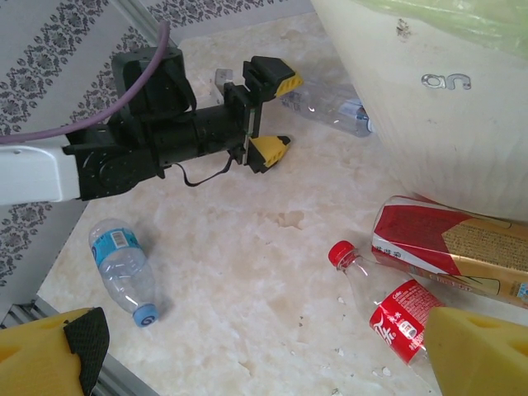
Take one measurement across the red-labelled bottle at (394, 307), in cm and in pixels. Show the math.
Real span ≈ 5.8 cm
Endpoints: (373, 329), (419, 284)
Apparent span = √((419 − 373)² + (329 − 284)²) = 64 px
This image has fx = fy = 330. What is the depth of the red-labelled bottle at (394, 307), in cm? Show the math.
Distance from the camera = focal length × real span ÷ apparent span = 330 × 5.8 ÷ 64 = 29.9 cm
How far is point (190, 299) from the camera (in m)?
0.470
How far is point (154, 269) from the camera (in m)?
0.531
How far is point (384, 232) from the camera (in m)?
0.309
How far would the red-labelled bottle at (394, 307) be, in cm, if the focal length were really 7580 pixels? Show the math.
Distance from the camera = focal length × real span ÷ apparent span = 7580 × 5.8 ÷ 64 = 686.9 cm
